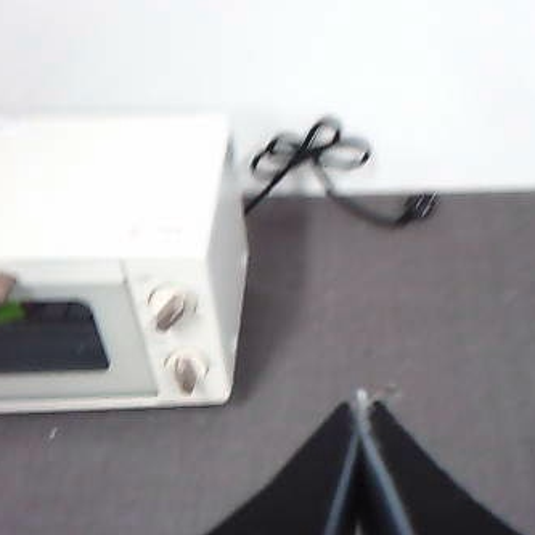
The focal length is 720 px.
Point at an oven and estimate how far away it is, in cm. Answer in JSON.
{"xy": [37, 259], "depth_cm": 54.2}
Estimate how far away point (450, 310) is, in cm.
79.9
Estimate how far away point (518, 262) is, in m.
0.863
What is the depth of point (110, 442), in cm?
65.9
